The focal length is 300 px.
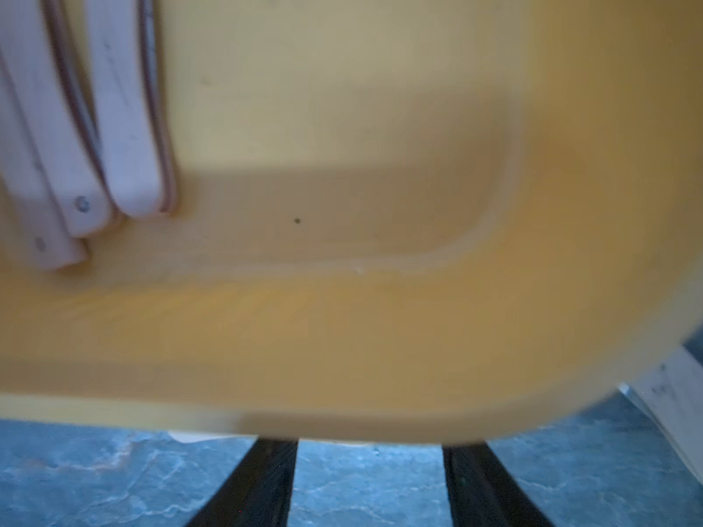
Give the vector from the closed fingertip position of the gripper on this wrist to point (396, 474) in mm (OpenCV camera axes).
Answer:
(14, 31, 25)

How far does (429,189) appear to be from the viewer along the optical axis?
0.099 m

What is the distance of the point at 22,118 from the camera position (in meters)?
0.121

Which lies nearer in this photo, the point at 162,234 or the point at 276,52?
the point at 276,52

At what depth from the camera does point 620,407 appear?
9.9 cm

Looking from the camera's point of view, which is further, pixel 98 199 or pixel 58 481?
pixel 58 481

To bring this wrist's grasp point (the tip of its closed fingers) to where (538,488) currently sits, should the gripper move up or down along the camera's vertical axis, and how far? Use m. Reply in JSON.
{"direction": "down", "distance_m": 0.030}

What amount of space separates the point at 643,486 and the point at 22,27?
274 millimetres

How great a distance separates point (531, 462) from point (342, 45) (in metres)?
0.155

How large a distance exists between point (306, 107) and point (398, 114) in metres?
0.033

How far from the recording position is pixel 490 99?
3.60 inches

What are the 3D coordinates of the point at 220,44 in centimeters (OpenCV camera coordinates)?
(-4.7, -7.4, 10.8)

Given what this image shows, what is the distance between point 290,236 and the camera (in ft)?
0.367

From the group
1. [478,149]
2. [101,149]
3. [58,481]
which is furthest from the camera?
[58,481]

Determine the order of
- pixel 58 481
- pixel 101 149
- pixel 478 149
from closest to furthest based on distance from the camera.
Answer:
pixel 478 149 → pixel 101 149 → pixel 58 481

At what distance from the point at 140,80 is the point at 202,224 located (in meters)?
0.050

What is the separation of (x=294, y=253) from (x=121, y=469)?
0.139 metres

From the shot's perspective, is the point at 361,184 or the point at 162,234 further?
the point at 162,234

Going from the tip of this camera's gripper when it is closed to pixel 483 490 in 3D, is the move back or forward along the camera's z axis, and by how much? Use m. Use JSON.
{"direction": "back", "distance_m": 0.029}

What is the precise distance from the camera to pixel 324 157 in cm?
10.5

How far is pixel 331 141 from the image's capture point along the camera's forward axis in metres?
0.104

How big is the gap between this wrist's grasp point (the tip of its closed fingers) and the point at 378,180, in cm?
7.6

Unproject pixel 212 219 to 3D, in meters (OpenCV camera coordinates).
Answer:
(-0.054, -0.016, 0.119)

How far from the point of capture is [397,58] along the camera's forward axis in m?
0.095

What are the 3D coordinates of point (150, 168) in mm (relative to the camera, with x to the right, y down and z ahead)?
(-72, -32, 109)

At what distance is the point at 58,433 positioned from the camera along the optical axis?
158 millimetres

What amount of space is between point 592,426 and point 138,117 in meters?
0.192
